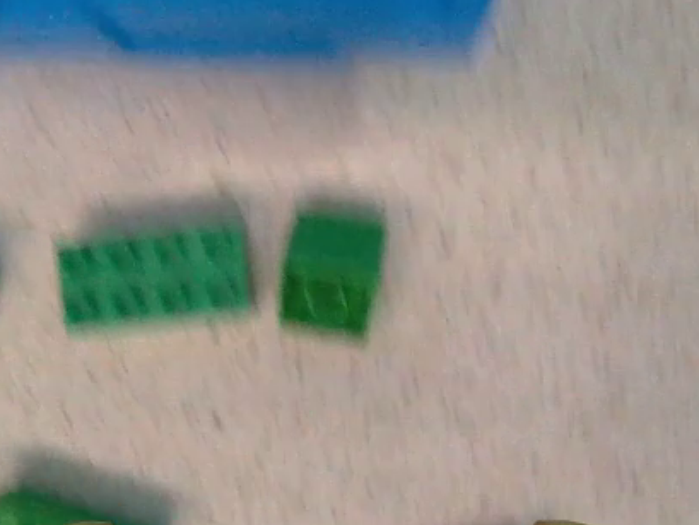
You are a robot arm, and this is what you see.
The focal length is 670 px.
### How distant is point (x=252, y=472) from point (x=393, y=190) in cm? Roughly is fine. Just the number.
11

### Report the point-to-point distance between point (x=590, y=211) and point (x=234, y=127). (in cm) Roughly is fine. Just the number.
13

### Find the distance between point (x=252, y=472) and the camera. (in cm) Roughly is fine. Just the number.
24

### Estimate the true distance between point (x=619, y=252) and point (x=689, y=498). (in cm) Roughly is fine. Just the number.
9

